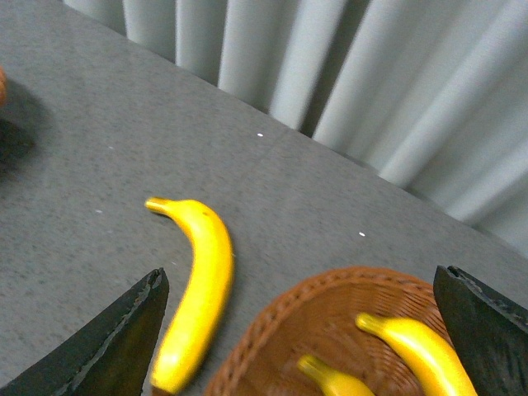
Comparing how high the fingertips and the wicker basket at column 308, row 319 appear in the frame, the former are higher.
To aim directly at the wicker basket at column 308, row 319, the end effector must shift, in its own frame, down.
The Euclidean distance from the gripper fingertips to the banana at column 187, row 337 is 7.6 in.
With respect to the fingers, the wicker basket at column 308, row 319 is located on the right.
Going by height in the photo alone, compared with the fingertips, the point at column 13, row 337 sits lower.
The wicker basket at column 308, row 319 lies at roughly 11.6 in from the camera.
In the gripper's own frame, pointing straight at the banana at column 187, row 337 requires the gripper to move down.
